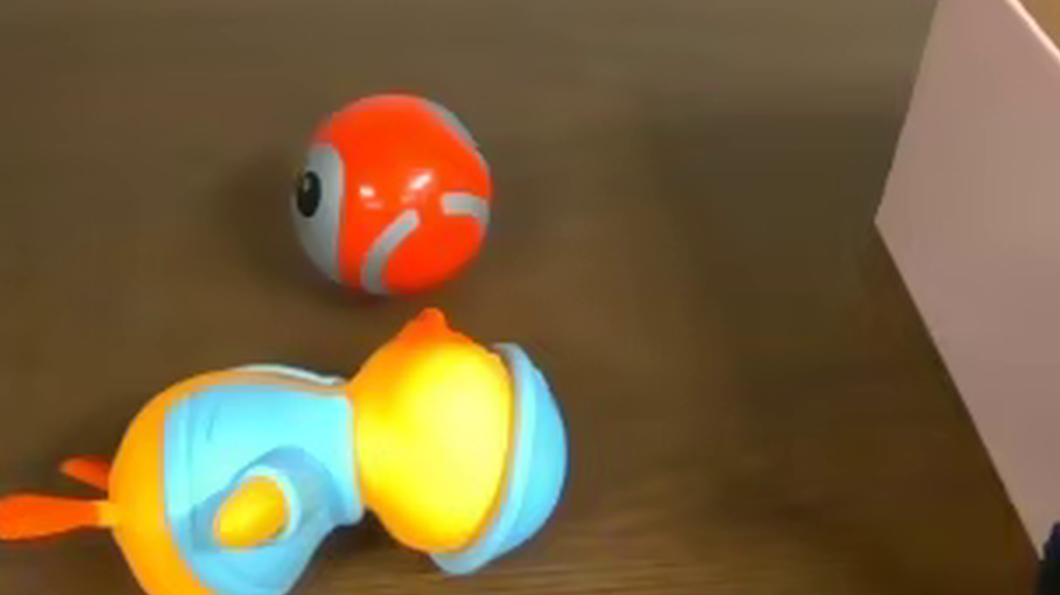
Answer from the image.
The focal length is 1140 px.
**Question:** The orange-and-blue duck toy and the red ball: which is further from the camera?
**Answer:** The red ball.

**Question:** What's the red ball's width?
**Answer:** 5.5 centimetres.

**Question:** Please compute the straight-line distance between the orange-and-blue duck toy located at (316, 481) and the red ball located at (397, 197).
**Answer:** 9.2 centimetres.

